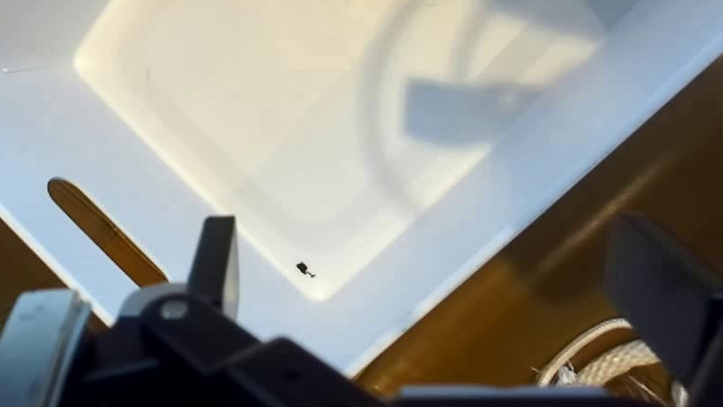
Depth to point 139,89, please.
0.48 m
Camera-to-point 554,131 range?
0.37 m
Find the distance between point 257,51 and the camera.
0.46 m
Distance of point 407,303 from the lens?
0.35 m
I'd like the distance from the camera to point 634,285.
0.16 m
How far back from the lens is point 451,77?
0.45 m
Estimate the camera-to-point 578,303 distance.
0.49 m
